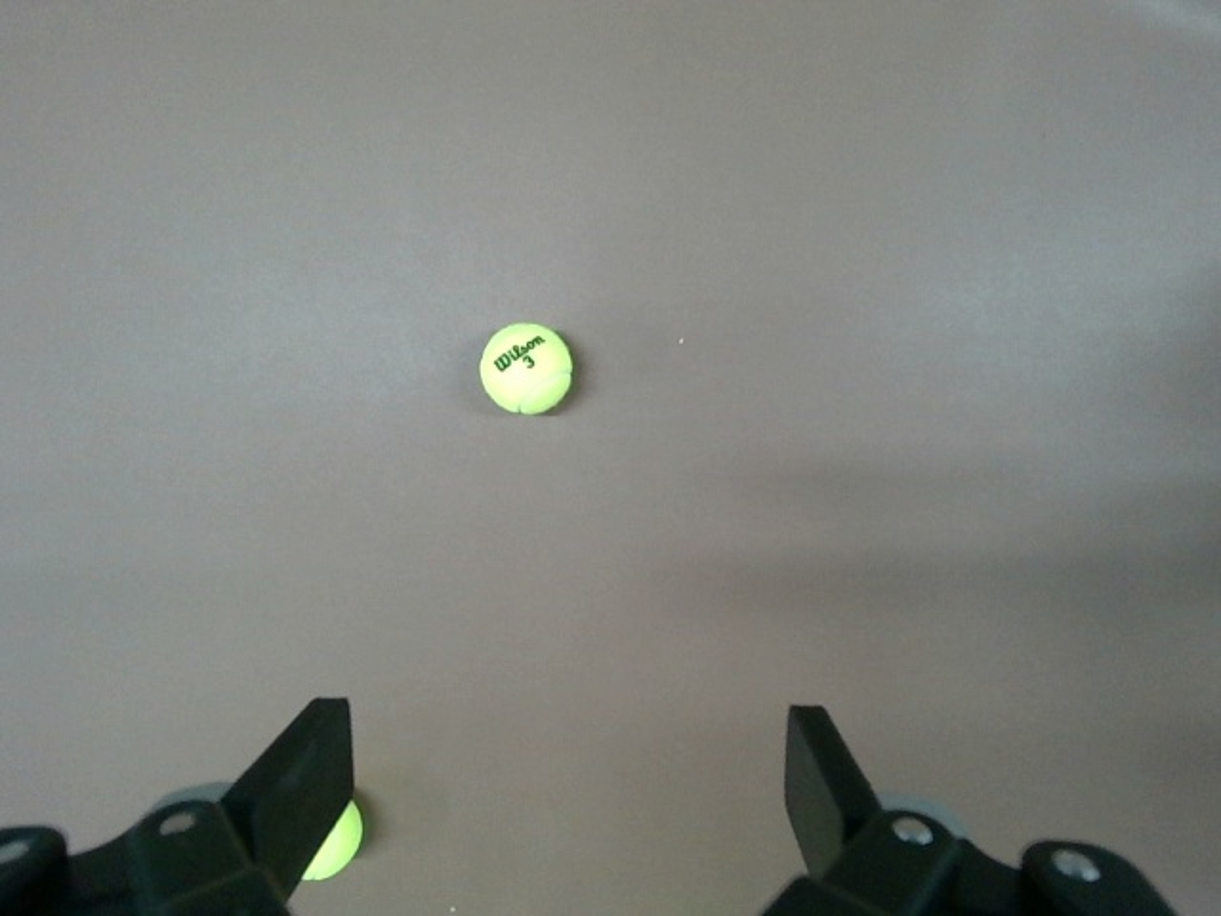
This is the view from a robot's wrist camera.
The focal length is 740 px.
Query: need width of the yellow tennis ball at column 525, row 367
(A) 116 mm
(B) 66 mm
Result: B
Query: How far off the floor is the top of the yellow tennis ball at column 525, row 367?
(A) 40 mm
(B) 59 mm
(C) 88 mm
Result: B
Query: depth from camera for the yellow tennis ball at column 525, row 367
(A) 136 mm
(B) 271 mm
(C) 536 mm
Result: C
